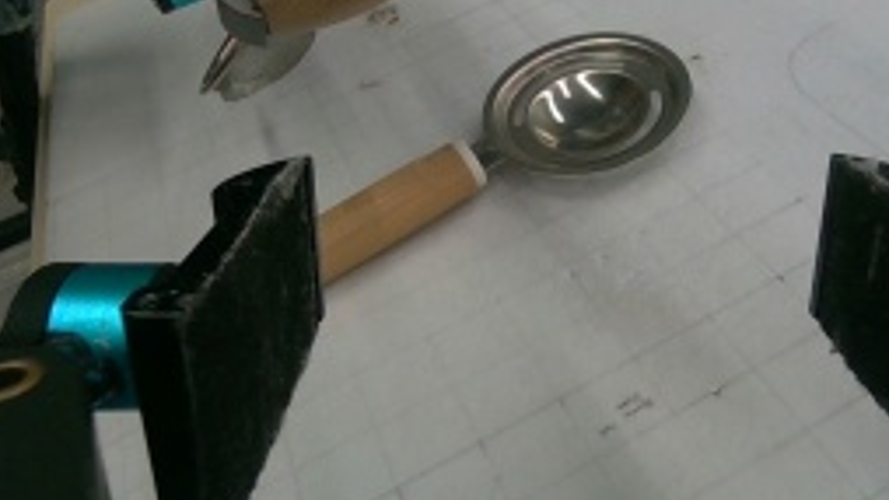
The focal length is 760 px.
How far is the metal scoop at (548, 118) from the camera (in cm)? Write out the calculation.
True size ~ 12.5 cm
Edges: (344, 201), (682, 65)
Size in the image = sqrt((682 - 344)**2 + (201 - 65)**2) = 364 px
Depth = focal length * true size / size in the image = 760 * 12.5 / 364 = 26.1 cm
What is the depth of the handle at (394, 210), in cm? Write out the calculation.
True size ~ 1.8 cm
Edges: (379, 184), (407, 232)
Size in the image = sqrt((407 - 379)**2 + (232 - 184)**2) = 56 px
Depth = focal length * true size / size in the image = 760 * 1.8 / 56 = 24.4 cm
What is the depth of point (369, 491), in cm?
19.6
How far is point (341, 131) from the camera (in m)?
0.31
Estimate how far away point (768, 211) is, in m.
0.23
